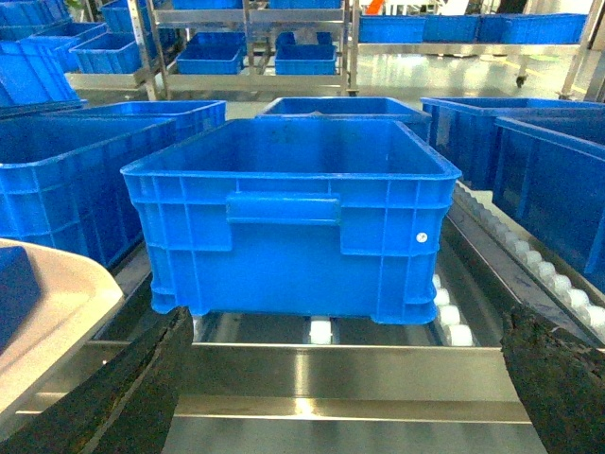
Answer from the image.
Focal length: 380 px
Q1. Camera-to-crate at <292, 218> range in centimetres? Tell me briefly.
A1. Roughly 34.0 centimetres.

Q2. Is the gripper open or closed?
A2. The gripper is open.

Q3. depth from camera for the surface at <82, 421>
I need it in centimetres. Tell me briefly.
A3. Somewhere near 6.3 centimetres.

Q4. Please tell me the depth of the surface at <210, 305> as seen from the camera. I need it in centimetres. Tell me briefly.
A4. 40.8 centimetres from the camera.

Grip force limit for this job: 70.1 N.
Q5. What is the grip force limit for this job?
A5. The grip force limit is 70.1 N.

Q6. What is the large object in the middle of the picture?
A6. It is a blue plastic bin with an open top.

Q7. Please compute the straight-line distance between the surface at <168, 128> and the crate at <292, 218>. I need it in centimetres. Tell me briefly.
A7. About 50.3 centimetres.

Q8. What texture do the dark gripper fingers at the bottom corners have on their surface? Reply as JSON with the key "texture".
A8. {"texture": "fine ridges"}

